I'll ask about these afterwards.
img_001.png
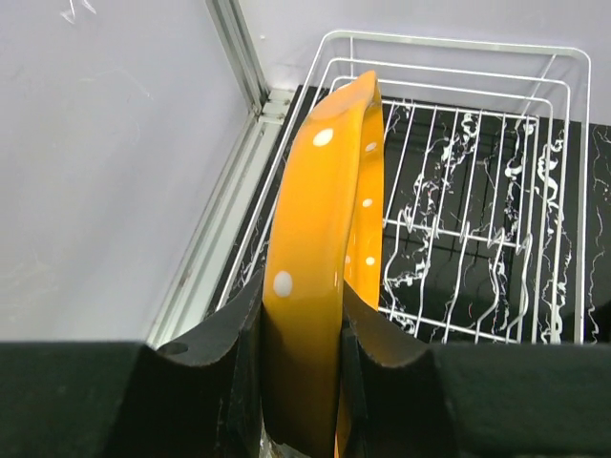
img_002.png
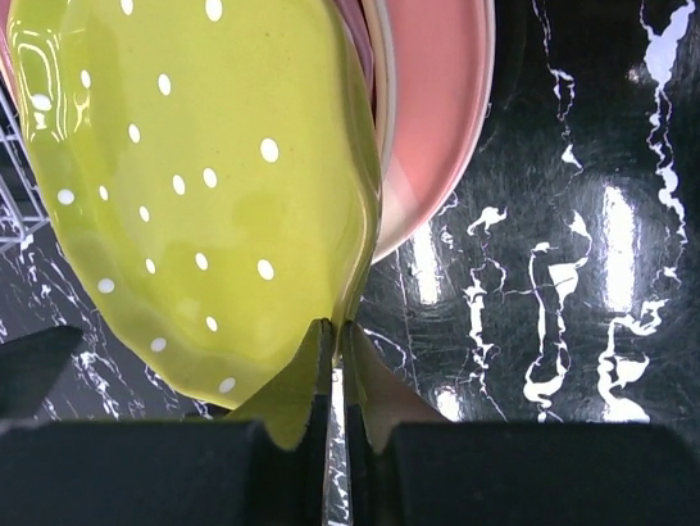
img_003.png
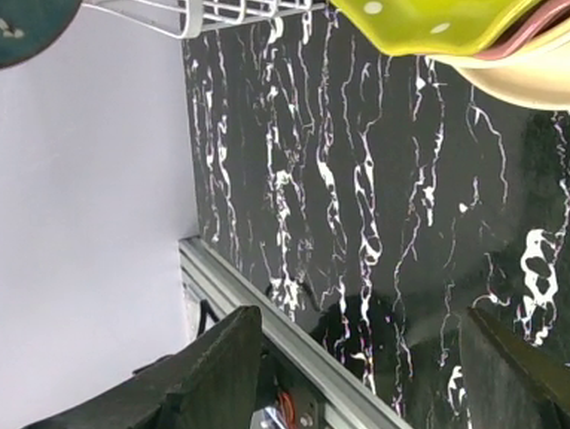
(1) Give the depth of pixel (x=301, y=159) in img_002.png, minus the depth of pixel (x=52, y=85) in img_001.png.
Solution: -15.1 cm
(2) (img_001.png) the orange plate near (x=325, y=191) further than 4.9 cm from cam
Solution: Yep
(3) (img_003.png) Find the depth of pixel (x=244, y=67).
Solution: Approx. 57.9 cm
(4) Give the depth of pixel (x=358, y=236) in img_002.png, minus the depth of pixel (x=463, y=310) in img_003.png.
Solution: -22.2 cm
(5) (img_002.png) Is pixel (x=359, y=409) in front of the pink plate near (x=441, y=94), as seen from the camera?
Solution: Yep
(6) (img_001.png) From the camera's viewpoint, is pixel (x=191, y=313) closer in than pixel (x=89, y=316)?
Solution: Nope
